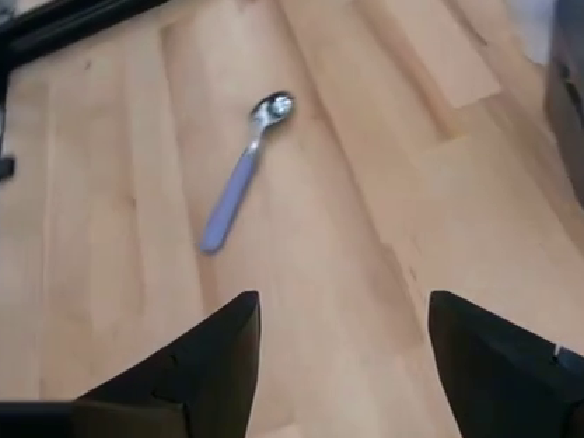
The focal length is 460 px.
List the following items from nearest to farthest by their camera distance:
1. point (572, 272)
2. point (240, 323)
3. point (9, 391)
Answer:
point (240, 323) → point (572, 272) → point (9, 391)

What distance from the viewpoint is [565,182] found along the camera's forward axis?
304 millimetres

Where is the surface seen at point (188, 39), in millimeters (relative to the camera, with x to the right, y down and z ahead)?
(-111, -193, 499)

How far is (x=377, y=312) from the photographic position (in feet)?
0.977

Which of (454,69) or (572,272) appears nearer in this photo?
(572,272)

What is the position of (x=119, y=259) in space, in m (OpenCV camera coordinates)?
(-0.142, 0.034, 0.380)

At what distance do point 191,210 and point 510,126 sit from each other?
260mm

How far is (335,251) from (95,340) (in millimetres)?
194

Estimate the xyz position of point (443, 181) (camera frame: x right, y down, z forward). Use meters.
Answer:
(0.111, -0.028, 0.331)

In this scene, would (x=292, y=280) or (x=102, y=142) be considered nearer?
(x=292, y=280)

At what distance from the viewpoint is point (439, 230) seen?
1.028 ft

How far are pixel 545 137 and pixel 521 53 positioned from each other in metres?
0.087

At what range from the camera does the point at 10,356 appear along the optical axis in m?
0.364

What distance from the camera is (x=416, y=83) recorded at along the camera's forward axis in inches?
15.05

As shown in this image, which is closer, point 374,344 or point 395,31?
point 374,344

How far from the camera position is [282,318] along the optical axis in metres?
0.315

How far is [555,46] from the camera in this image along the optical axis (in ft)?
0.943

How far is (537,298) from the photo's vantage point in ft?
0.899

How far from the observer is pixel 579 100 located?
268 mm

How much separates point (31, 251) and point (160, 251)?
5.22 inches

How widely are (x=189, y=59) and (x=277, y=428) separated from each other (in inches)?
14.66

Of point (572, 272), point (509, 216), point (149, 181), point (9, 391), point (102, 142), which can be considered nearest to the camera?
point (572, 272)

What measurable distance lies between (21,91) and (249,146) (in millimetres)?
328
